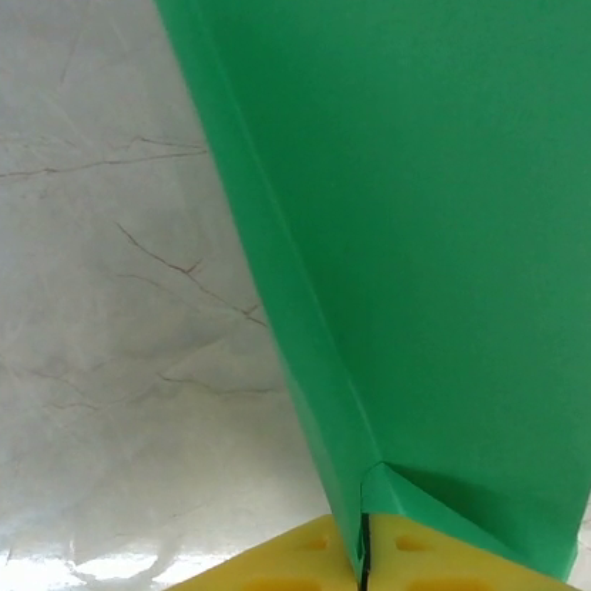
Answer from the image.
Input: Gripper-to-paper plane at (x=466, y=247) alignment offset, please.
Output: Move 2.5 centimetres right and 3.3 centimetres up to align with the paper plane at (x=466, y=247).
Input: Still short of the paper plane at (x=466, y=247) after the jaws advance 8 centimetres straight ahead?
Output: no
